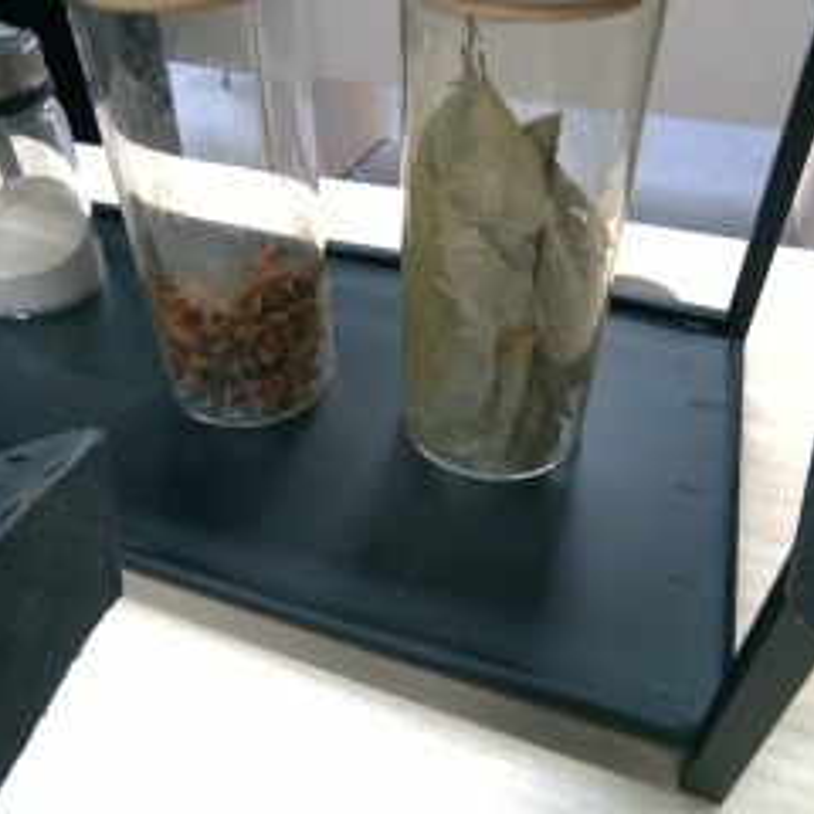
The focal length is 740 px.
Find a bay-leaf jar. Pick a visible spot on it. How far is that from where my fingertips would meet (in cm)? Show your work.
Where the fingertips would meet: pixel (440, 450), depth ≈ 11.2 cm
Bay-leaf jar: pixel (524, 72), depth ≈ 16.8 cm
Forward = object depth − fingertip depth = 16.8 − 11.2 = 5.6 cm
Right of the fingertips ≈ 2.4 cm
Down from the fingertips ≈ -8.3 cm
Total distance = √(forward² + right² + down²) = √(5.6² + 2.4² + (-8.3)²) = 10.3 cm
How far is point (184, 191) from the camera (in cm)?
21.7
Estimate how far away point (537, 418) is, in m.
0.235
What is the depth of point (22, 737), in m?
0.071
